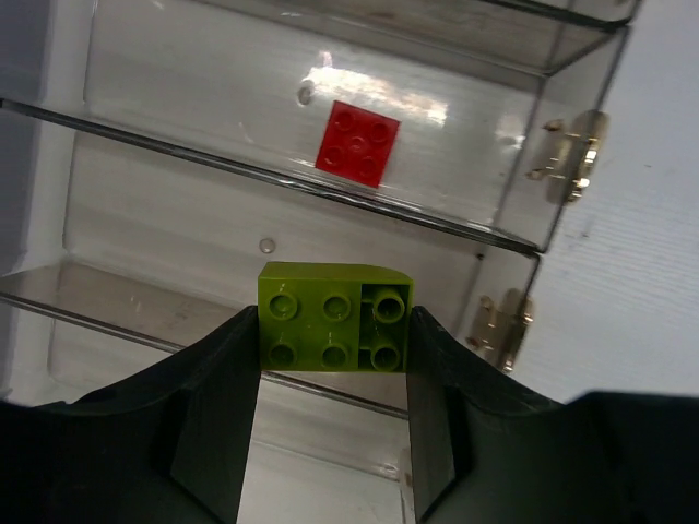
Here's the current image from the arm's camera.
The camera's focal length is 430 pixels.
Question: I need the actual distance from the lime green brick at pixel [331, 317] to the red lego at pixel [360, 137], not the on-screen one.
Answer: 9.7 cm

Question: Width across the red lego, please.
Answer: 3.0 cm

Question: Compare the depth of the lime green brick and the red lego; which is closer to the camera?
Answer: the lime green brick

